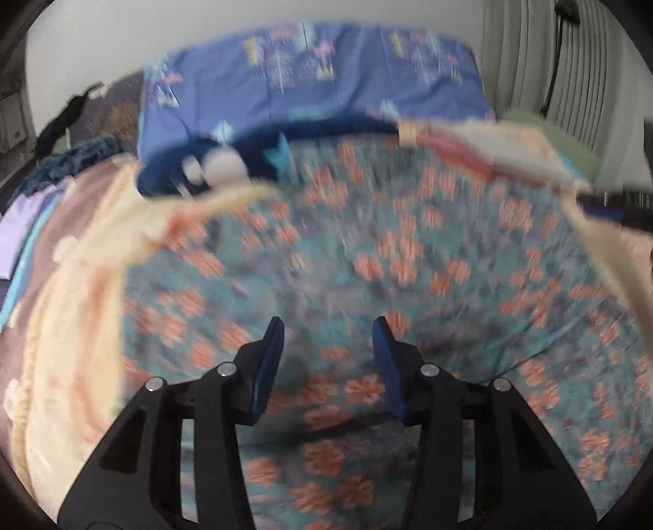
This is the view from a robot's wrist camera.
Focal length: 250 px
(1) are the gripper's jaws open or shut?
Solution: they're open, with a clear gap between them.
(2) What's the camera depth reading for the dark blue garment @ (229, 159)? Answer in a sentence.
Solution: The camera is separated from the dark blue garment @ (229, 159) by 0.270 meters.
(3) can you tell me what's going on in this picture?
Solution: a black two-fingered gripper is held in front of a big heap of colourful clothes and fabrics, with a floral piece at the front.
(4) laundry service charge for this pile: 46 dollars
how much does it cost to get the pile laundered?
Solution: it costs 46 dollars.
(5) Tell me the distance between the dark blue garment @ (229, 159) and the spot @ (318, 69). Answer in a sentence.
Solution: The distance from the dark blue garment @ (229, 159) to the spot @ (318, 69) is 0.759 meters.
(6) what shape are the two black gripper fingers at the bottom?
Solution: they're angular and forked, with tips that stick up to a point.
